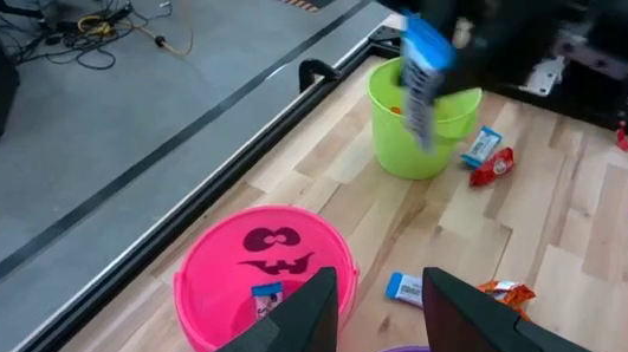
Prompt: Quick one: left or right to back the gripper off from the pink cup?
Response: right

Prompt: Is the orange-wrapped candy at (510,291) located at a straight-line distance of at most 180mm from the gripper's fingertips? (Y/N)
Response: N

